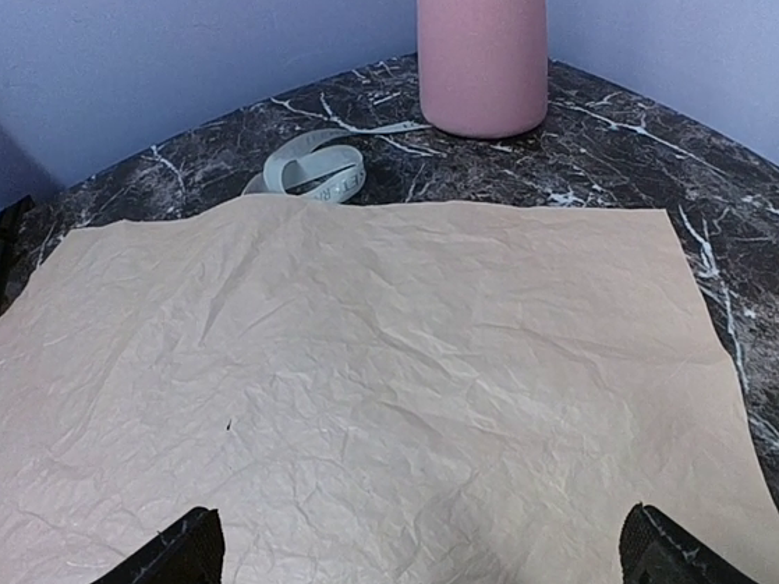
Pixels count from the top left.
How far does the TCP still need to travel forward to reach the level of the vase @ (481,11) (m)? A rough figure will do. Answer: About 0.32 metres.
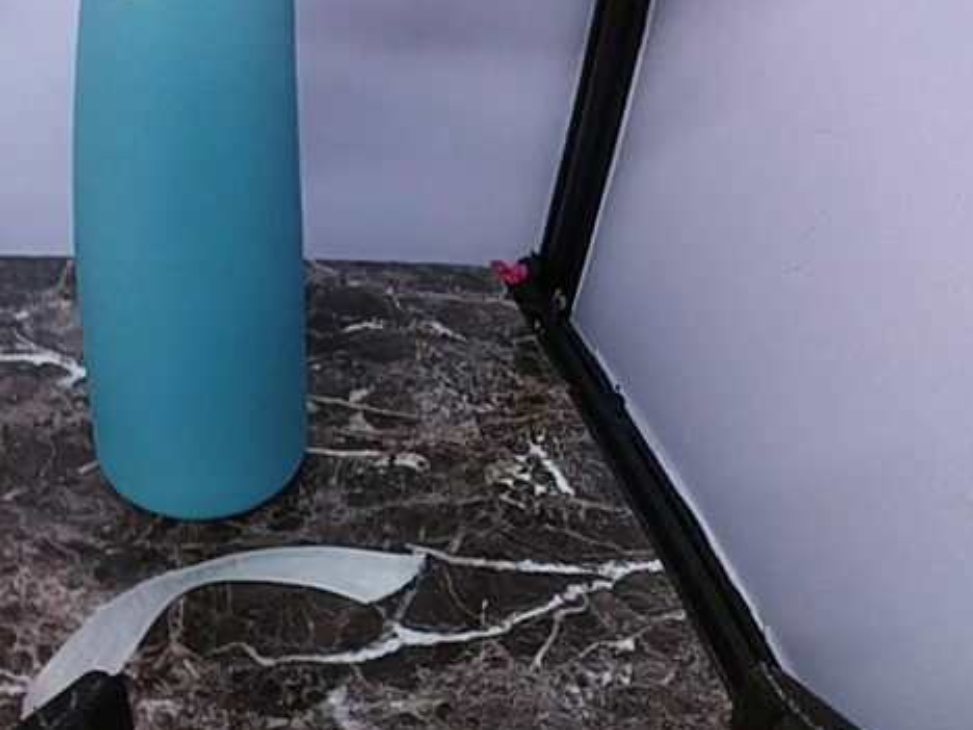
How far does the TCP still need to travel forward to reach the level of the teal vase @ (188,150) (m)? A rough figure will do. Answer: About 0.15 metres.
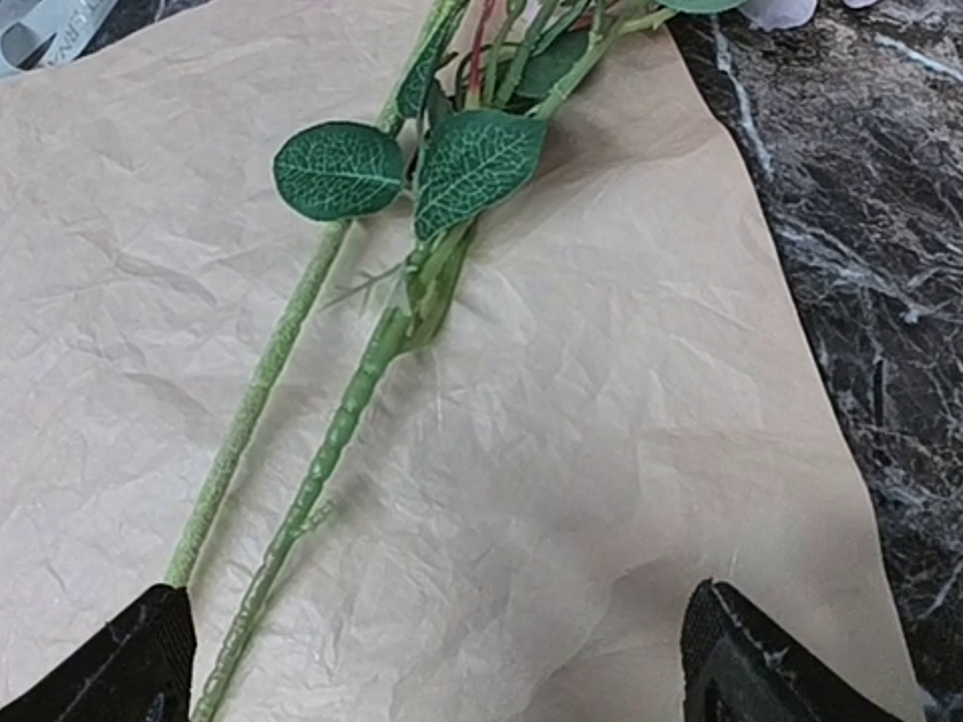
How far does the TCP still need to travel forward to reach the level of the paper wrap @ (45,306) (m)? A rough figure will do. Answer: About 0.13 metres.
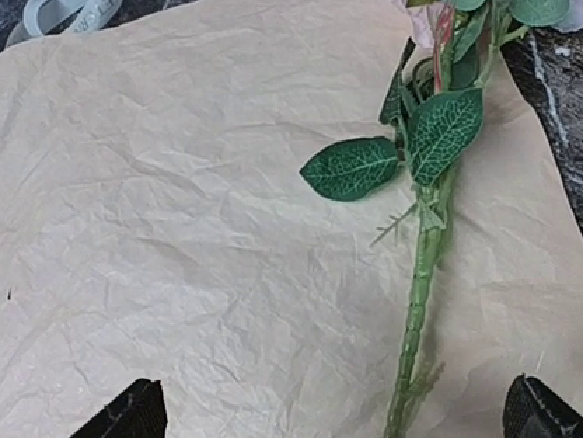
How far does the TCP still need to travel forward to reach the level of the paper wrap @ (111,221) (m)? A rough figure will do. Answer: About 0.12 metres.
